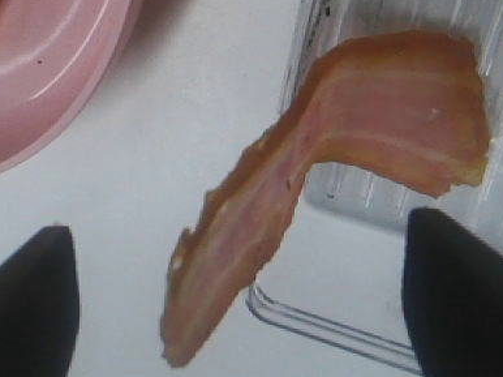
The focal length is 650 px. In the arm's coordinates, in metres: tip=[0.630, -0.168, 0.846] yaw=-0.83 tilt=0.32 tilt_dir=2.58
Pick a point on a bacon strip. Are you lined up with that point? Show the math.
Bacon strip: at (388, 105)
Going straight down, the gripper lands at: (250, 214)
Offset right in the picture ≈ 0.023 m
Offset up in the picture ≈ -0.005 m (measured in the arm's xy plane; from this camera angle, the point appears above the landing spot)
Picture right, in the arm's axes = (cos(yaw), sin(yaw)) = (cos(-0.83), sin(-0.83)) = (0.675, -0.738)
Picture up, in the arm's axes = (-sin(yaw), cos(yaw)) = (0.738, 0.675)
Move = offset right × picture right + offset up × picture up = 0.023 × (0.675, -0.738) + (-0.005) × (0.738, 0.675) = (0.012, -0.020) m
Target = tip + move = (0.630, -0.168) + (0.012, -0.020) = (0.642, -0.188) m
Distance to move = √(0.012² + (-0.020)²) = 0.023 m
Lined up (within 0.02 m)? 0.023 ≥ 0.02, so no
